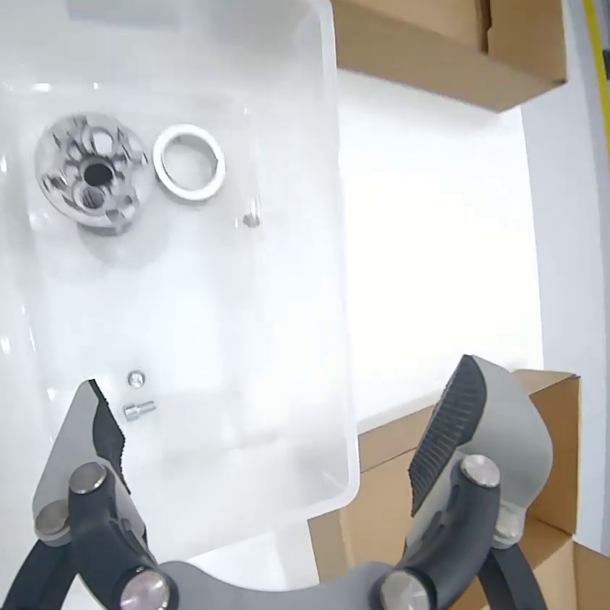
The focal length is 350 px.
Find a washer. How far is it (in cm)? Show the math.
Pixel: (177, 131)
Opposite edges: (189, 124), (189, 201)
Size in the image = 201 - 124 = 77 px
True size ≈ 5.2 cm
Distance from the camera = focal length * true size / size in the image = 350 * 5.2 / 77 = 23.6 cm
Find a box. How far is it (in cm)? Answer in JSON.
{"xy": [581, 584], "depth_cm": 38.3}
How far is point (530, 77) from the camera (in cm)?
29.8
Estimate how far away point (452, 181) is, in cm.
35.0
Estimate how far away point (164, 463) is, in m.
0.259
